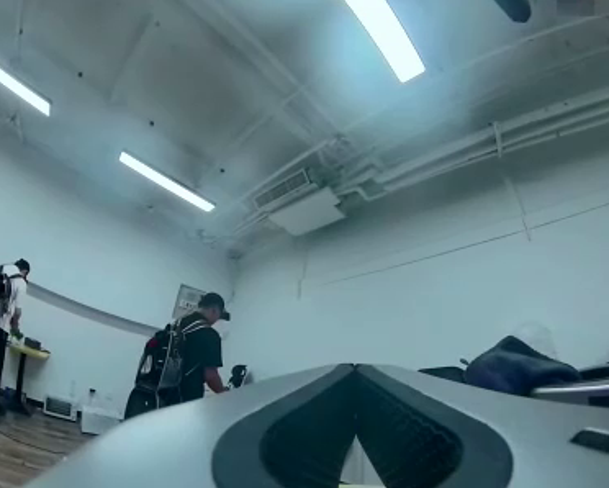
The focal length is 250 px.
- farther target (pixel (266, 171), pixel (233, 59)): pixel (266, 171)
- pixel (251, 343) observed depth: 364cm
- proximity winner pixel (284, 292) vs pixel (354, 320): pixel (354, 320)
